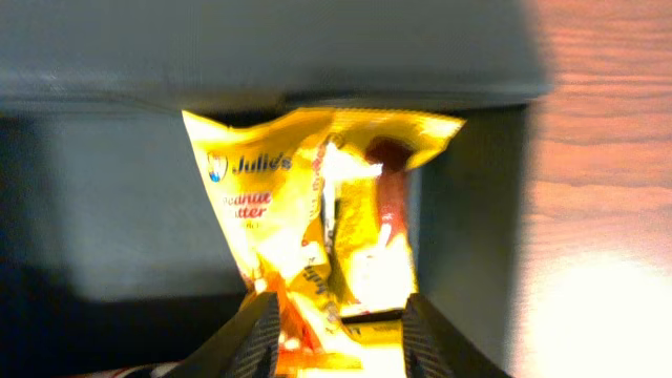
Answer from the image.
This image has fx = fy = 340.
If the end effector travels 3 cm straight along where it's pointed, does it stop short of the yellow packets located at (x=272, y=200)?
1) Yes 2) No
1
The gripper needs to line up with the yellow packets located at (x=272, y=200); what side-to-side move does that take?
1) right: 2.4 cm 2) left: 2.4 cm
2
